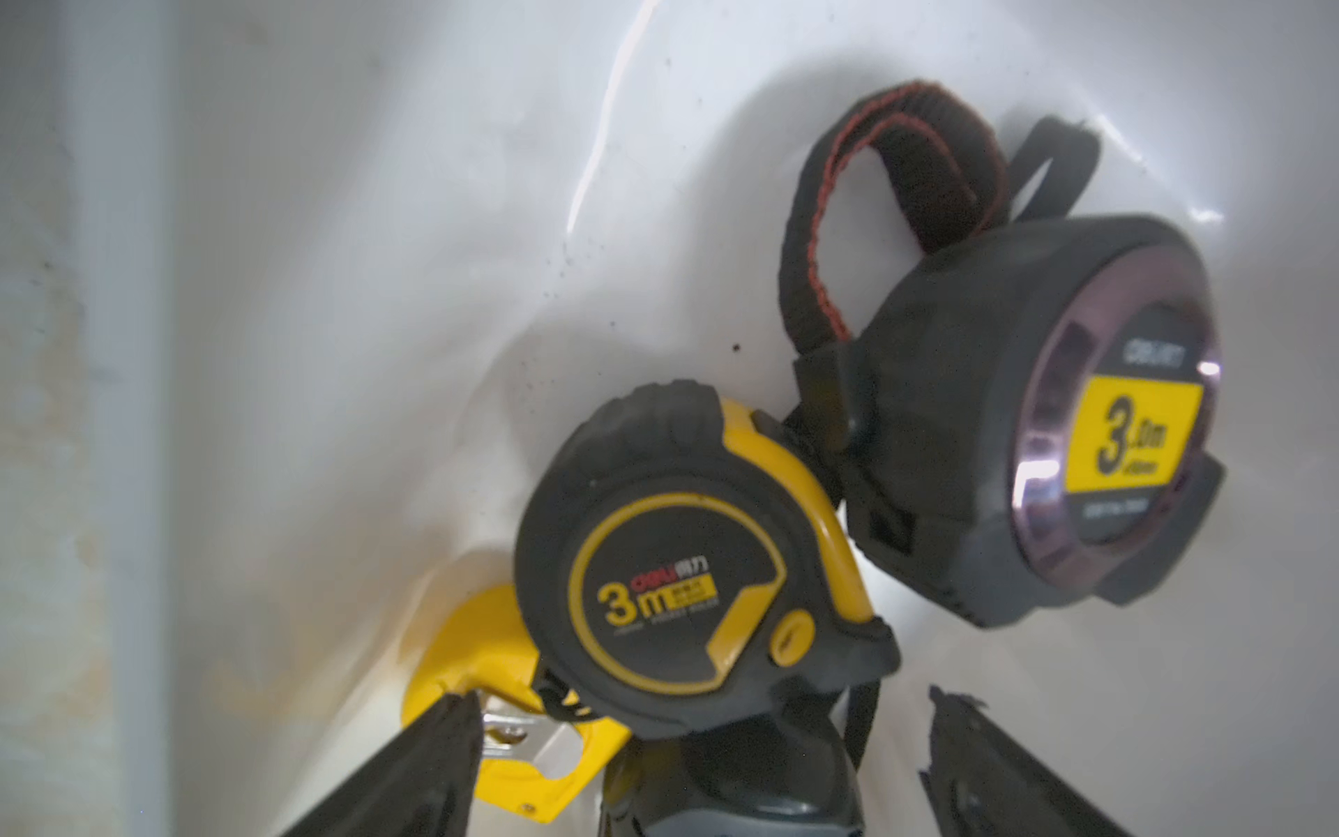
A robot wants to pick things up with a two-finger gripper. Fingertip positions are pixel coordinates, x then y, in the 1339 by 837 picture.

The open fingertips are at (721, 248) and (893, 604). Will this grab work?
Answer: Yes

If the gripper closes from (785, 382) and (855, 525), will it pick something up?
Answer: No

